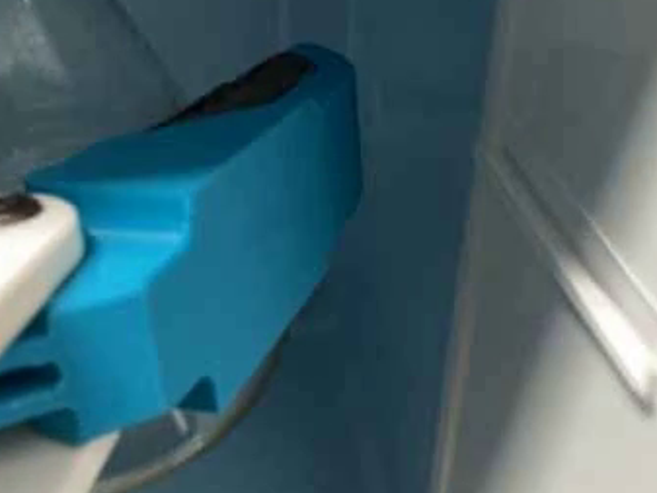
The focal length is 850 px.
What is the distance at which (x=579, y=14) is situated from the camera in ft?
0.405

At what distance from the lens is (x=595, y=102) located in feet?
0.400

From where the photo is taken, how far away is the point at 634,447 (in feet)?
0.404

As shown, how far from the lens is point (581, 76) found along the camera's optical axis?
125mm

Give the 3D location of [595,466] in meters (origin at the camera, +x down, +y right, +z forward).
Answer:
(0.036, 0.043, 0.135)

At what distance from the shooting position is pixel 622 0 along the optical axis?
4.43 inches

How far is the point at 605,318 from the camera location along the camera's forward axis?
122mm

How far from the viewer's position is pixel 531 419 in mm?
156

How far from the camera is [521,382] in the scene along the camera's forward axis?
15.8cm

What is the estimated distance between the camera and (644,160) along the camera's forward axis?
0.367 feet
